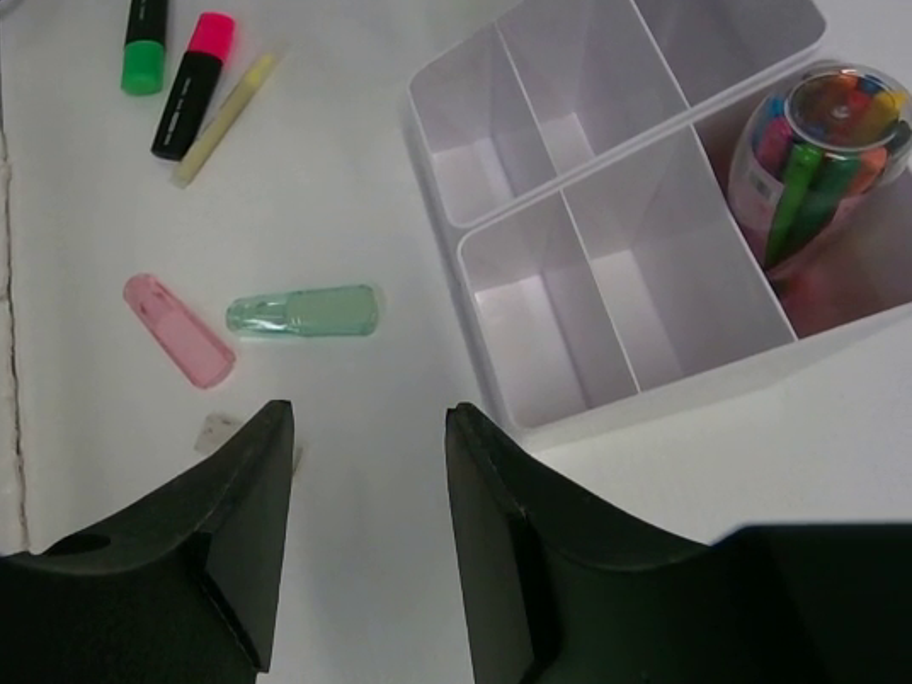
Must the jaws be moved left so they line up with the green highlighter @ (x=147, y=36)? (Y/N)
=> Y
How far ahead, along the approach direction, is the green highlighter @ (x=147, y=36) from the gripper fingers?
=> Roughly 14.1 inches
